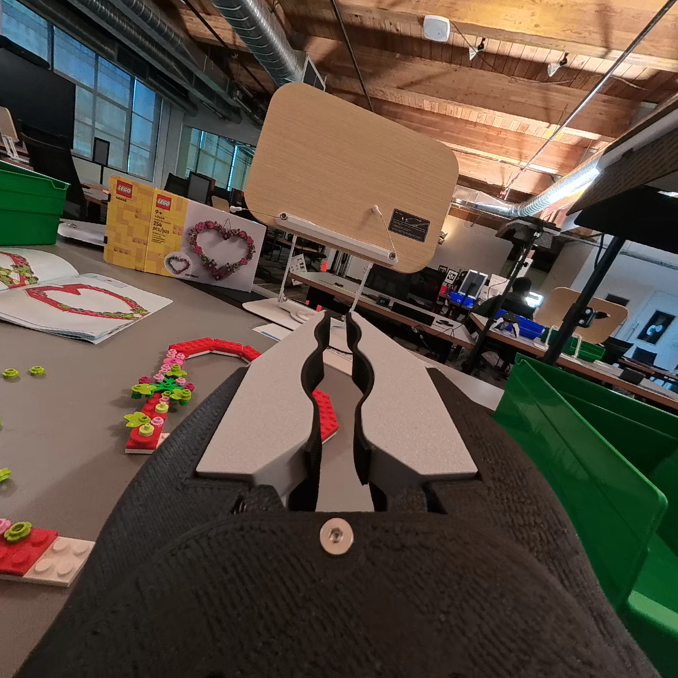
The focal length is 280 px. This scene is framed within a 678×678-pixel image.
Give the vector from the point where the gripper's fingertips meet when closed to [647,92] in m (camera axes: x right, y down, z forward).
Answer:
(3.291, -2.614, 2.882)

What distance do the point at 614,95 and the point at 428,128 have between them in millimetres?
2447

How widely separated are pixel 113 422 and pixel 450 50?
5007 mm

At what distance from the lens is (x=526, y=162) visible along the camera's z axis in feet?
15.014

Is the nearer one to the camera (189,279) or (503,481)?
(503,481)

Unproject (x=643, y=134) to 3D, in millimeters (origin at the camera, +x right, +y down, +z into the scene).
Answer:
(378, -254, 353)

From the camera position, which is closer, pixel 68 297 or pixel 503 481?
pixel 503 481

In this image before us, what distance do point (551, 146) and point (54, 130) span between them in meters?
7.668

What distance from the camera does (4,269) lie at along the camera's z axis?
1.014 feet

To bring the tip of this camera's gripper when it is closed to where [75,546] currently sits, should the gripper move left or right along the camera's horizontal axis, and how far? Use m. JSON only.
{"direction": "left", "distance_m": 0.114}

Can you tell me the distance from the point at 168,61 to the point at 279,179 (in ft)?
22.962

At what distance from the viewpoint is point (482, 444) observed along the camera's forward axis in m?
0.070

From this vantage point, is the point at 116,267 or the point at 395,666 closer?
the point at 395,666

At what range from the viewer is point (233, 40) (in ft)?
14.042

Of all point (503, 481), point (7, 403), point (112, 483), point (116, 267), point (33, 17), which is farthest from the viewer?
point (33, 17)

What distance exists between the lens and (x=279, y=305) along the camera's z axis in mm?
564

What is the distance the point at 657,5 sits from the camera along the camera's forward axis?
2.177 m

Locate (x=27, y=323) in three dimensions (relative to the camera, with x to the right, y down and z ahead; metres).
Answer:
(-0.281, -0.014, 0.256)

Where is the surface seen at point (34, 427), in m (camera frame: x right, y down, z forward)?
(-0.184, 0.054, 0.172)

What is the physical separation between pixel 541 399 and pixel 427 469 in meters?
0.277

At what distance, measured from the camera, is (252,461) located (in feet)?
0.219

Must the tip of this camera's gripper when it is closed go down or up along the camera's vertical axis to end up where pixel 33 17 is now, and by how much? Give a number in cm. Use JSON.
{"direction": "up", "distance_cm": 528.5}

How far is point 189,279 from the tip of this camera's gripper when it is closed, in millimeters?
489

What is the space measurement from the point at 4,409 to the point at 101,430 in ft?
0.183

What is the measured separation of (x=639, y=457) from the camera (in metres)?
0.352

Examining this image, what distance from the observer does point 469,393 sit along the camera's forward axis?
1.585 ft

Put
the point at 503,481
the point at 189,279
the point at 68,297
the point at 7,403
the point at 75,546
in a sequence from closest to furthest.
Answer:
the point at 503,481 → the point at 75,546 → the point at 7,403 → the point at 68,297 → the point at 189,279
